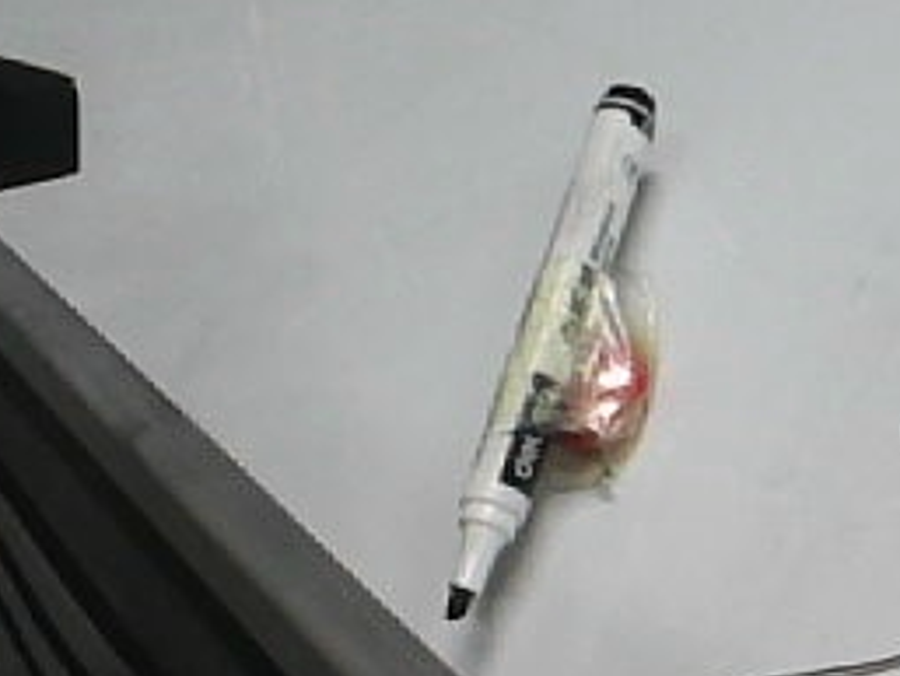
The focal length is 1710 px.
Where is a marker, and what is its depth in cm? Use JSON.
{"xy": [593, 215], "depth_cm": 39.2}
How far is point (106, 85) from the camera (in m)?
0.66
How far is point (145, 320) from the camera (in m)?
0.55
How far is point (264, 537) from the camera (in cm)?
45.5
